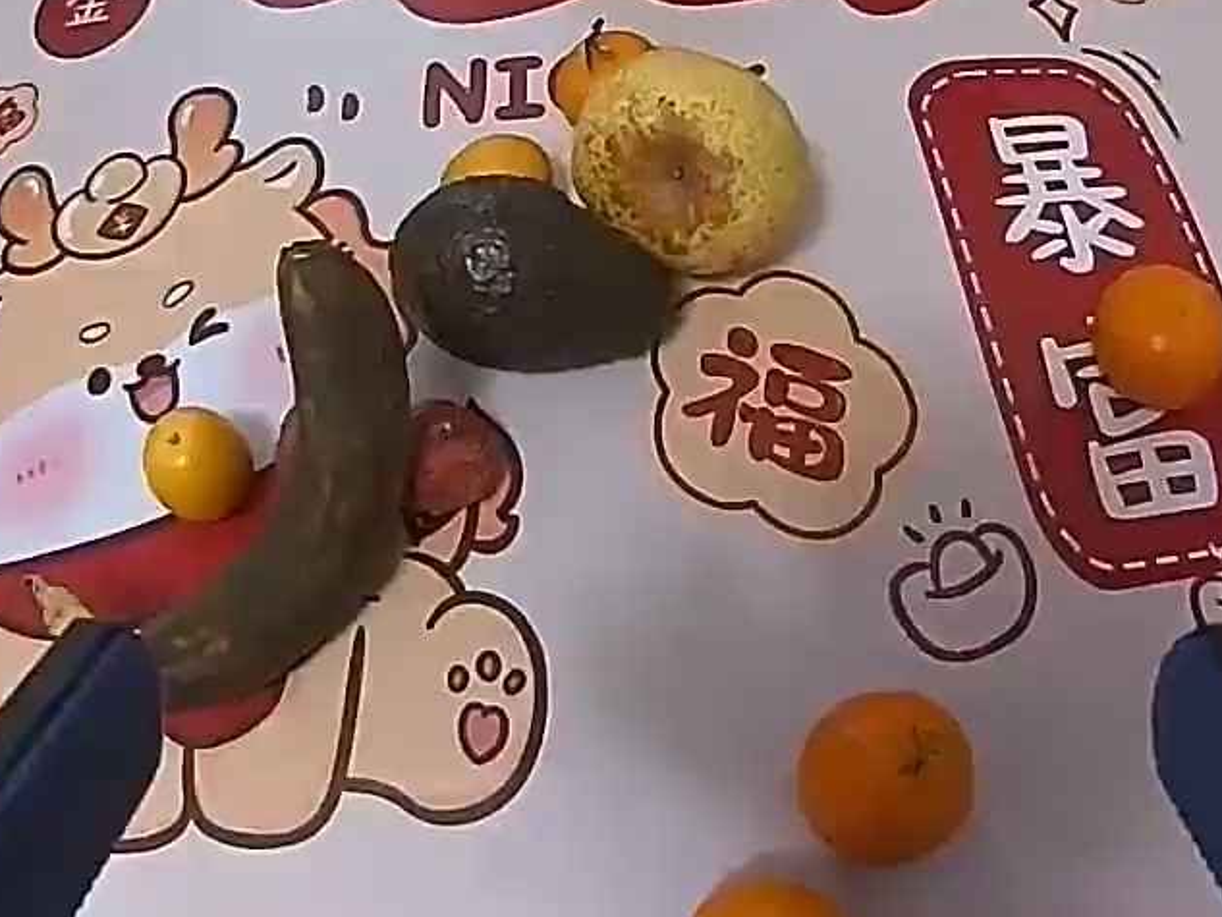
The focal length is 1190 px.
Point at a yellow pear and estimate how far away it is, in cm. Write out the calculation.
Location: (692, 188)
Endpoints: (573, 134), (813, 194)
Apparent size = √((813 − 573)² + (194 − 134)²) = 247 px
Real size ≈ 7.3 cm
Depth = focal length × real size ÷ apparent size = 1190 × 7.3 ÷ 247 = 35.2 cm
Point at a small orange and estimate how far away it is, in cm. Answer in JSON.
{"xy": [199, 462], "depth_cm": 31.3}
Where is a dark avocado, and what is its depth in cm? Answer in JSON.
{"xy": [527, 278], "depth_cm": 33.0}
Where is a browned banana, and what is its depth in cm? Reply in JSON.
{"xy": [305, 477], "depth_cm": 29.4}
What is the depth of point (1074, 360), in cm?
36.5
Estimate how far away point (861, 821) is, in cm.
26.2
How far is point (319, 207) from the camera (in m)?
0.397
